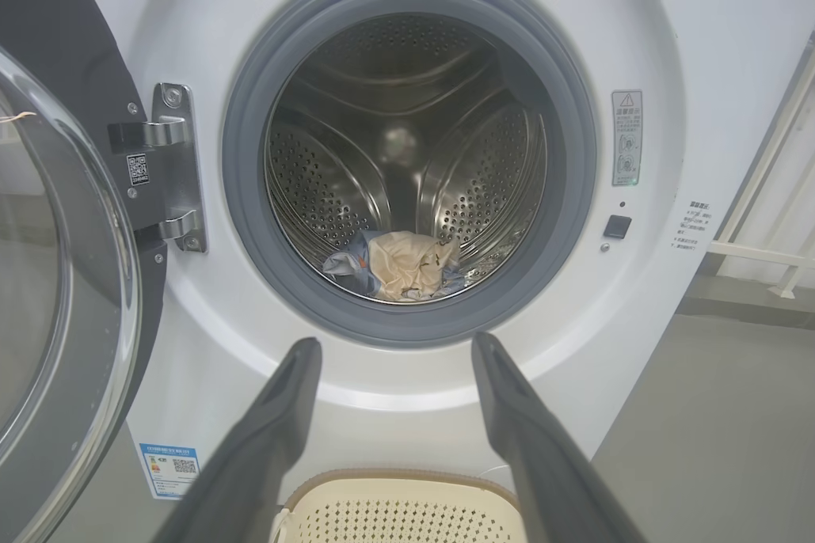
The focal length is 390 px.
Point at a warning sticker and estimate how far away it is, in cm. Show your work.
Location: (626, 136)
Edge pixels: (627, 90), (627, 185)
Size in the image = 185 - 90 = 95 px
Physical size: about 7.8 cm
Distance = focal length * physical size / size in the image = 390 * 7.8 / 95 = 32.0 cm
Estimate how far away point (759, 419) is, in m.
0.79
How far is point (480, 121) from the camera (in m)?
0.58
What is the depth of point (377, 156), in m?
0.60
